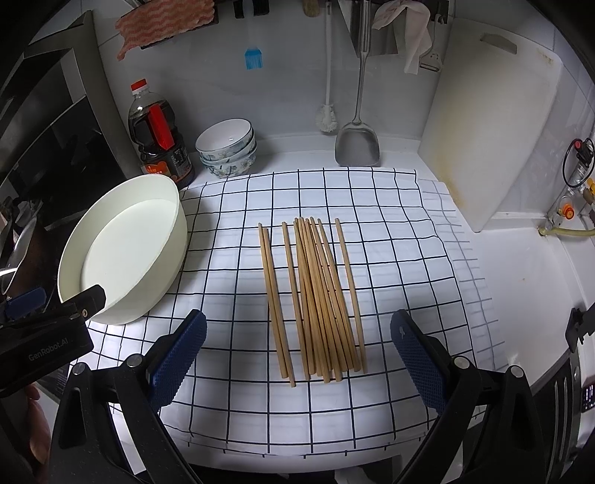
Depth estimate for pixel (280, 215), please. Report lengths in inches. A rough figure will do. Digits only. 15
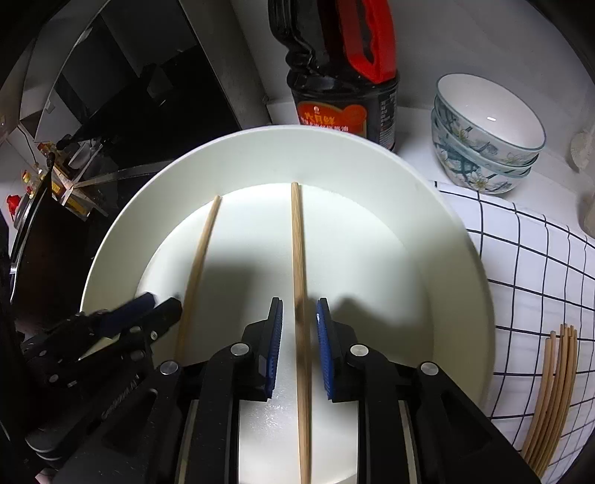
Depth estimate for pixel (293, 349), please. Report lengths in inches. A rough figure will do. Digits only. 6
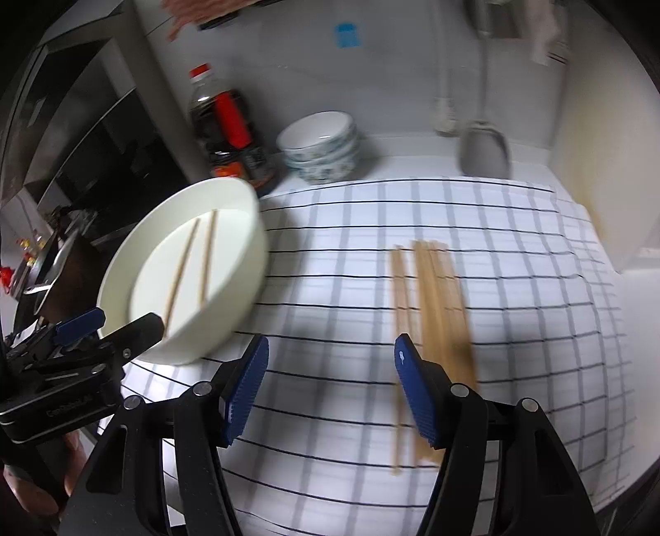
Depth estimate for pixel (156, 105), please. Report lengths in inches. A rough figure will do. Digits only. 11
